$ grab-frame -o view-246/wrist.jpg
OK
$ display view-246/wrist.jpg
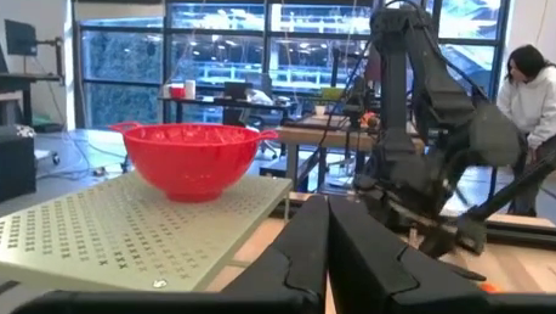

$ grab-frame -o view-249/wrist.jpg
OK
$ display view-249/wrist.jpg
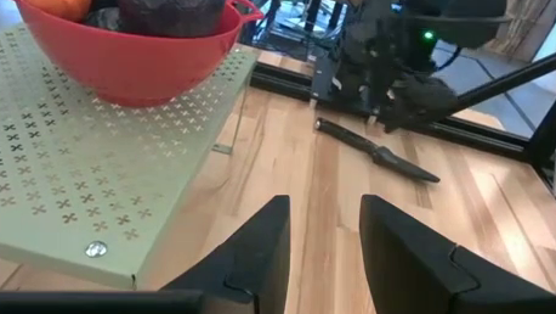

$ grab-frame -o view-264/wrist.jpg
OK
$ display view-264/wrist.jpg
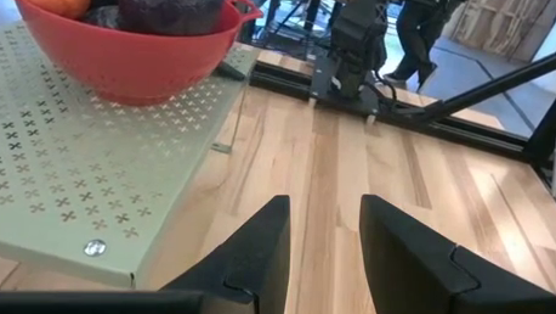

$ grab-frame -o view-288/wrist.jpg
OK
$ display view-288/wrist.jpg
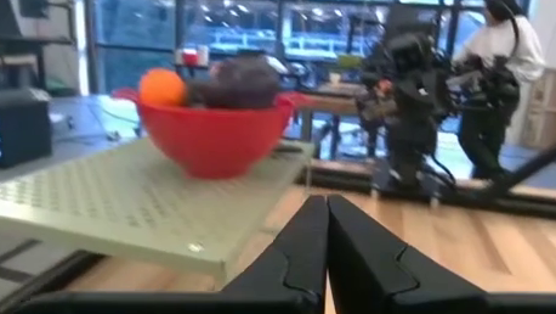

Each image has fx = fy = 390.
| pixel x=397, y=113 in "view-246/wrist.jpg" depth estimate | 2.3 feet |
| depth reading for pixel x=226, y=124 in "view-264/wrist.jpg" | 1.9 feet |
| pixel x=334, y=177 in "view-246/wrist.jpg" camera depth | 11.3 feet |
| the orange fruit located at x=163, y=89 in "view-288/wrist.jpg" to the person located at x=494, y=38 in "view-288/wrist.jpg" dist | 8.7 feet |
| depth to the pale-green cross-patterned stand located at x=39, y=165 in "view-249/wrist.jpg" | 0.8 feet |
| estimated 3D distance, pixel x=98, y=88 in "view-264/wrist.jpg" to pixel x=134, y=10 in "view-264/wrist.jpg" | 0.2 feet |
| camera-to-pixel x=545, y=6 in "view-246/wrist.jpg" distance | 12.7 feet |
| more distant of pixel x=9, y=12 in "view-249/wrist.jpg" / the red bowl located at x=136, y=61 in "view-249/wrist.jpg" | pixel x=9, y=12 in "view-249/wrist.jpg" |
